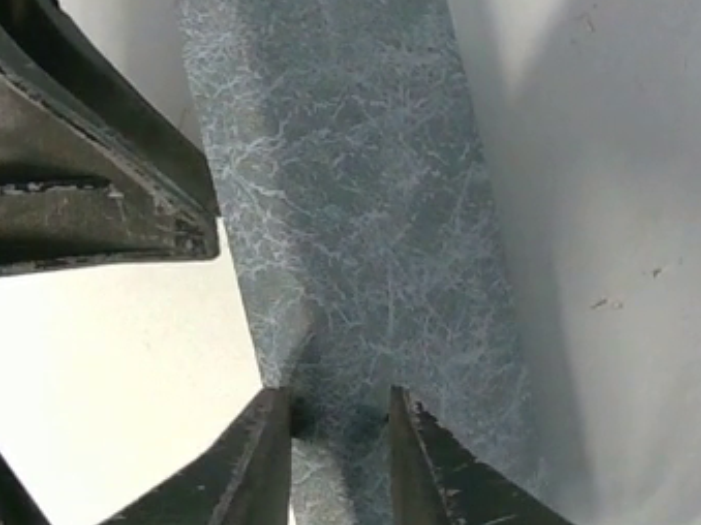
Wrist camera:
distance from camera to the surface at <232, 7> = 16 cm
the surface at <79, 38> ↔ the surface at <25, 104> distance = 5 cm
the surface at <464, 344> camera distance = 18 cm
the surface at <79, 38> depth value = 25 cm
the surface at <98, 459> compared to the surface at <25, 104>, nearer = the surface at <25, 104>
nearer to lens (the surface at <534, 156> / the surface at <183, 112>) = the surface at <534, 156>
